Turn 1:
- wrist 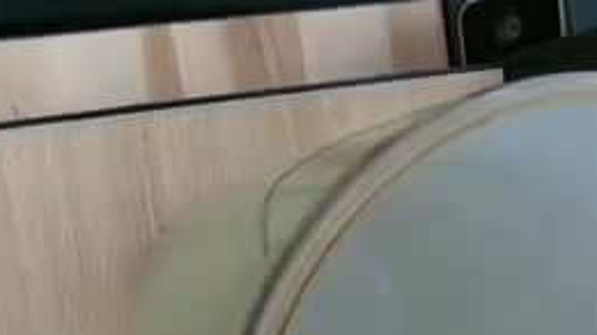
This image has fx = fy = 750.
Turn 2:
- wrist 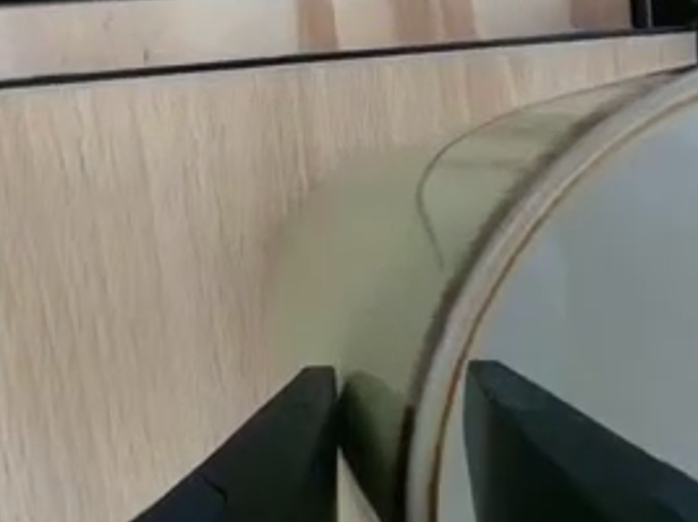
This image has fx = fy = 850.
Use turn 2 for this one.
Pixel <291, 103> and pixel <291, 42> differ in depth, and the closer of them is pixel <291, 103>.
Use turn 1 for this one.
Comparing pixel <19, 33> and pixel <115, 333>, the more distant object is pixel <115, 333>.
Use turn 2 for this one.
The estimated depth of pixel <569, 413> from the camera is 0.090 m.
